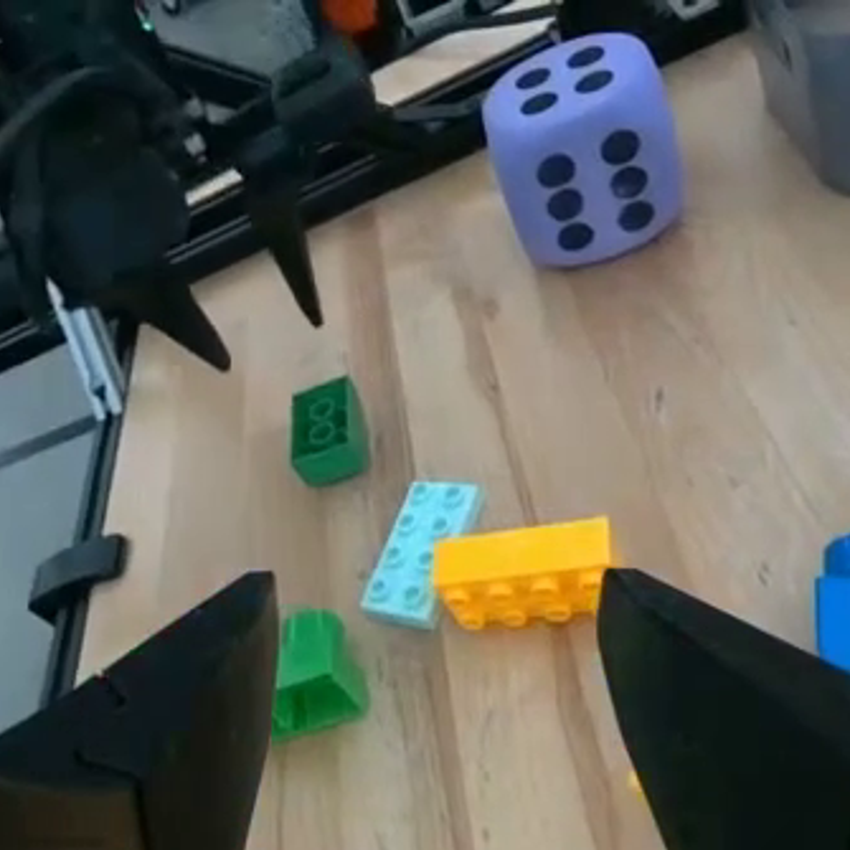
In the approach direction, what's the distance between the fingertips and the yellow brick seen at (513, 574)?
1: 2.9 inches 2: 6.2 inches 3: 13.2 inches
2
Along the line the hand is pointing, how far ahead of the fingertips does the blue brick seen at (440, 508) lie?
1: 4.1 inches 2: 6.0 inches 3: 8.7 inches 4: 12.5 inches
3
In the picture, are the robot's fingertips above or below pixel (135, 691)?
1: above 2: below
1
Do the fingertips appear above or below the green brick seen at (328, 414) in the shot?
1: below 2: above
1
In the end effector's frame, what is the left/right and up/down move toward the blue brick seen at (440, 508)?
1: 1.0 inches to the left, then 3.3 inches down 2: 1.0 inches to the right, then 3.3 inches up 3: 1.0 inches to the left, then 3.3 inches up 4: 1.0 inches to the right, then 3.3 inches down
4
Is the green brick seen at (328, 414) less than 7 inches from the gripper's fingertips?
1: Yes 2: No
2
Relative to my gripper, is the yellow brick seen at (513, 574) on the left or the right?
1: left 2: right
2
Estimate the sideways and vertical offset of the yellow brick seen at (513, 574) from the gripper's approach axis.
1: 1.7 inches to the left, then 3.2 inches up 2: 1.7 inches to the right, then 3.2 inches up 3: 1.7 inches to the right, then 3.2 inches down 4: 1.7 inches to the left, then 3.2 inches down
3
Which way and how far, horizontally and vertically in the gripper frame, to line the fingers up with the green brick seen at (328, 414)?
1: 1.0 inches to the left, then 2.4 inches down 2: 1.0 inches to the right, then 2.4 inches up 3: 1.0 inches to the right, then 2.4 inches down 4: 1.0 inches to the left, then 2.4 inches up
1
